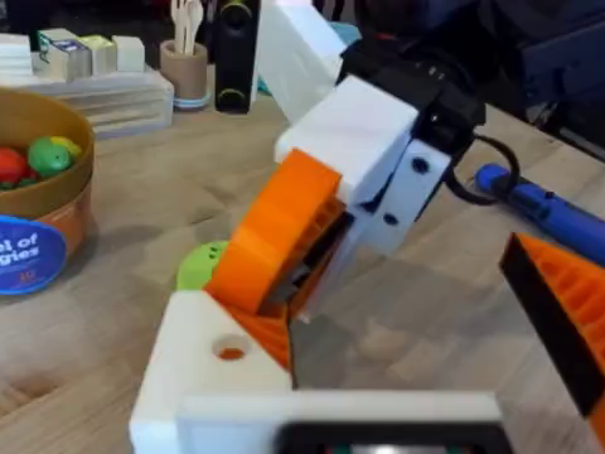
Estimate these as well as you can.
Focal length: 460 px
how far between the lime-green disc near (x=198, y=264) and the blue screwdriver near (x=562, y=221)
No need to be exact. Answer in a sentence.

The Euclidean distance from the lime-green disc near (x=198, y=264) to the blue screwdriver near (x=562, y=221) measures 0.44 m.

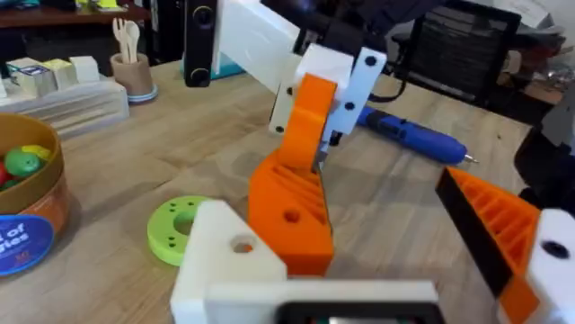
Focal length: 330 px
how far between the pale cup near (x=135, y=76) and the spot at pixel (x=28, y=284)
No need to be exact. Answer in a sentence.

The Euclidean distance from the pale cup near (x=135, y=76) to the spot at pixel (x=28, y=284) measures 0.36 m.

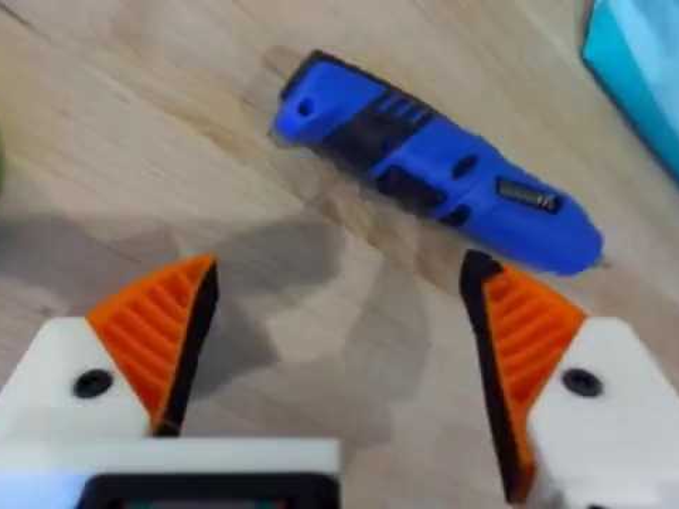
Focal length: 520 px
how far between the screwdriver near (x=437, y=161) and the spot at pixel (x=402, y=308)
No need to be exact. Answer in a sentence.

The Euclidean distance from the screwdriver near (x=437, y=161) to the spot at pixel (x=402, y=308) measures 0.08 m.

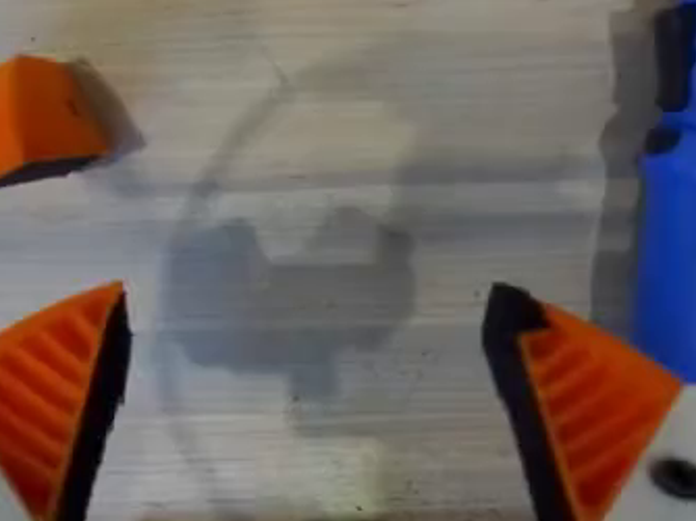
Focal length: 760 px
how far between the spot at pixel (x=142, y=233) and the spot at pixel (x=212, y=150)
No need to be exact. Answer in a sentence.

The Euclidean distance from the spot at pixel (x=142, y=233) to the spot at pixel (x=212, y=150) measures 0.04 m.

